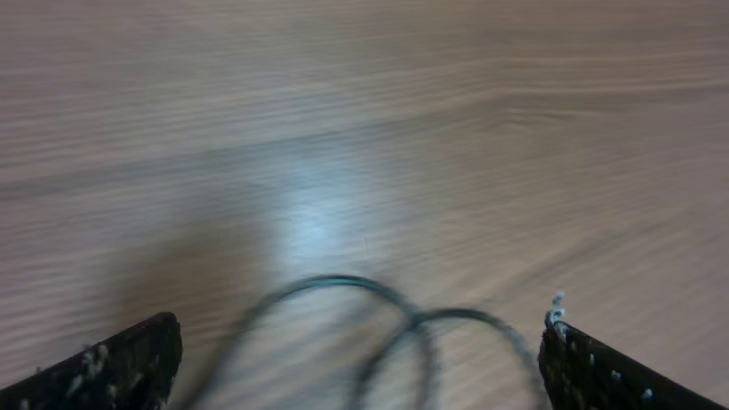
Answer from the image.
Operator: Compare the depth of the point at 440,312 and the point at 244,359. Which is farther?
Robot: the point at 440,312
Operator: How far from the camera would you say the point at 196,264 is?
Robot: about 18 cm
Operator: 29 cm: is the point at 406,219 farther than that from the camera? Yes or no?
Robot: no
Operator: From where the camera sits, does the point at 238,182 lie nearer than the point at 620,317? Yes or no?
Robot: yes
